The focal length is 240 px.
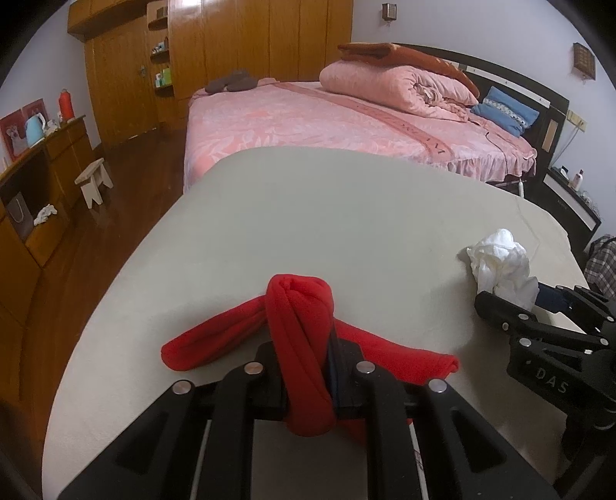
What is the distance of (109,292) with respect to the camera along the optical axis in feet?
0.435

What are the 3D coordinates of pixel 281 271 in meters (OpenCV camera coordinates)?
(-0.017, 0.006, 0.153)

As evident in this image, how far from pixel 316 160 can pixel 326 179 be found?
0.143 feet

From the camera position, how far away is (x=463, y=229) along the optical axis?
0.625 ft

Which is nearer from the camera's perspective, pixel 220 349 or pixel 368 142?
pixel 220 349

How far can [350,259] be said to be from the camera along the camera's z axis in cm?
16.2

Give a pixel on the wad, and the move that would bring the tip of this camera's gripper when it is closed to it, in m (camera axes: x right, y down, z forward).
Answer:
(500,265), offset (0.139, -0.032, -0.002)

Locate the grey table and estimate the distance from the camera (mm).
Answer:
[327, 215], 191 mm

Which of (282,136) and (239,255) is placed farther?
(282,136)

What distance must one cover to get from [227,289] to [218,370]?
52 millimetres

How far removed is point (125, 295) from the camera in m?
0.133

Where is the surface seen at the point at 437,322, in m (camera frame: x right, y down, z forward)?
(0.082, 0.038, 0.129)

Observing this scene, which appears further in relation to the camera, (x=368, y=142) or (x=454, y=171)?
(x=454, y=171)

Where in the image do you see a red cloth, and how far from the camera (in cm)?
(300,339), 8.3 cm

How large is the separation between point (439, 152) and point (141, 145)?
2.904 metres

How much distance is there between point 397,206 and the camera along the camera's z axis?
20.5 cm

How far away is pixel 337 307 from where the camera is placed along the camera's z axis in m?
0.137

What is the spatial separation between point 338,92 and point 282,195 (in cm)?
115.0

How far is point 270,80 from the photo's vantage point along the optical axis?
4.372ft

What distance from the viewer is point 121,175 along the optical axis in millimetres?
1478
